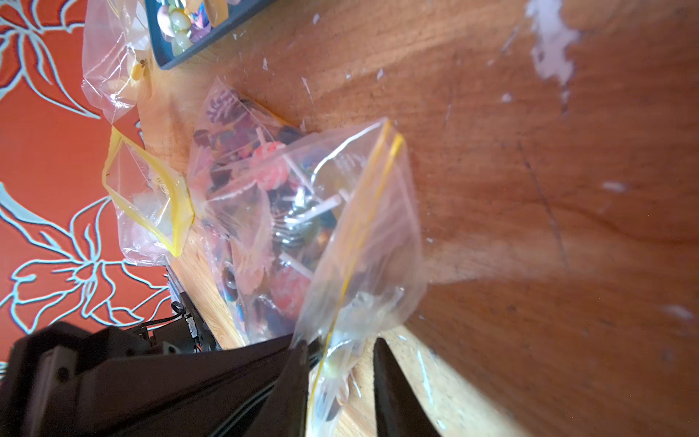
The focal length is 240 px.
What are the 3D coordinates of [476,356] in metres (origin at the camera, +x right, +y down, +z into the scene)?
(0.047, 0.047, 0.085)

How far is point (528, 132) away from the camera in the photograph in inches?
2.57

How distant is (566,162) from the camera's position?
61mm

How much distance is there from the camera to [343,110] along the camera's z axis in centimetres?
11.1

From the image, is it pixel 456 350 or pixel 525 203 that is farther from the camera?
pixel 456 350

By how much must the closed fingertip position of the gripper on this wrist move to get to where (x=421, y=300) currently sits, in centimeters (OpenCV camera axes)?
(3.1, -1.8, 0.3)

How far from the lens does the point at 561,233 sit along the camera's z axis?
64mm

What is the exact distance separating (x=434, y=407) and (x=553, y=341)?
0.057 metres

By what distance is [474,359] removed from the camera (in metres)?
0.086

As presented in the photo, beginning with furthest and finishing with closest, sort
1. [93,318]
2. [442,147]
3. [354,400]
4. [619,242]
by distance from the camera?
[93,318] → [354,400] → [442,147] → [619,242]

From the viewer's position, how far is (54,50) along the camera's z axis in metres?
0.494

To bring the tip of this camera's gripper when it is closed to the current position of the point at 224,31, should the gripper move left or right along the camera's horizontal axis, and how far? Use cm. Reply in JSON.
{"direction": "left", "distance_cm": 8.2}

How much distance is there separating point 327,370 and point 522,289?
0.295ft

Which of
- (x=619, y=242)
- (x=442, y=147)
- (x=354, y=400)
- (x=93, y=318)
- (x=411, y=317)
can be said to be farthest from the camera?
(x=93, y=318)

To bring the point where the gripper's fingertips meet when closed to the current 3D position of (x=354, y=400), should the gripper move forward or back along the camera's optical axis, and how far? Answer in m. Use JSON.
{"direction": "forward", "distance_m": 0.046}

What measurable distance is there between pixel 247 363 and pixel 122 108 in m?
0.489

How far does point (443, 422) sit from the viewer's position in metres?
0.100

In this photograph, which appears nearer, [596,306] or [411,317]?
[596,306]

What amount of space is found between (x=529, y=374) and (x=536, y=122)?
0.069 metres

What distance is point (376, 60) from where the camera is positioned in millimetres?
94

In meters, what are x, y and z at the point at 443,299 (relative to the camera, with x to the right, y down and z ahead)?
(0.038, 0.030, 0.091)

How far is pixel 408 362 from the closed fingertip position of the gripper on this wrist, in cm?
3.3

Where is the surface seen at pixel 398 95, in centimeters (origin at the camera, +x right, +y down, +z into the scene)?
(2.1, -4.0, 9.0)

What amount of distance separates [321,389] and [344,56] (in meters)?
0.145

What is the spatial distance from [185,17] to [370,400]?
29.5 centimetres

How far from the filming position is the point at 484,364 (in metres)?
0.084

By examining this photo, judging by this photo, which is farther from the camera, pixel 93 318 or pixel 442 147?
pixel 93 318
